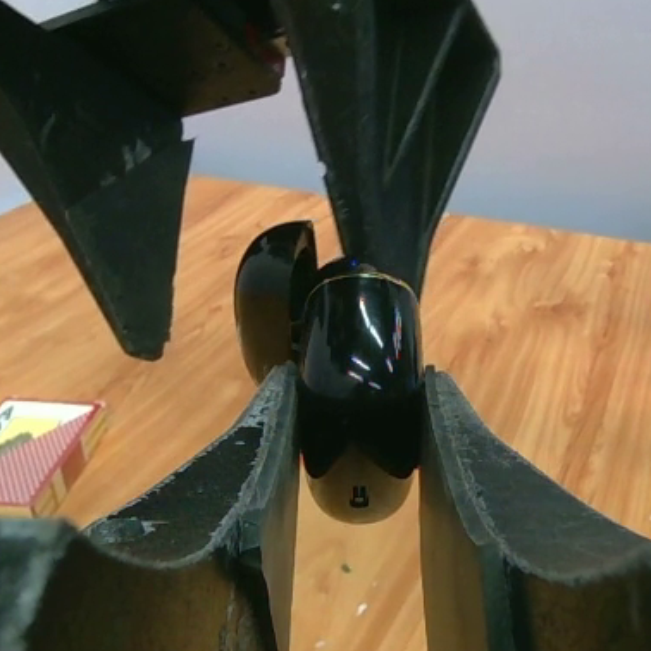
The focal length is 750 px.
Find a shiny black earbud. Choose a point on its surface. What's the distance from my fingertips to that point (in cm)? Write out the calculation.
Where the fingertips would meet: at (366, 385), depth ≈ 14.9 cm
Shiny black earbud: at (347, 333), depth ≈ 12.7 cm
Forward = object depth − fingertip depth = 12.7 − 14.9 = -2.2 cm
Right of the fingertips ≈ -0.3 cm
Down from the fingertips ≈ -1.1 cm
Distance = √(forward² + right² + down²) = √((-2.2)² + (-0.3)² + (-1.1)²) = 2.5 cm
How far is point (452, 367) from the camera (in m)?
0.526
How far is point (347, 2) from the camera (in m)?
0.140
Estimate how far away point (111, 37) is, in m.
0.193
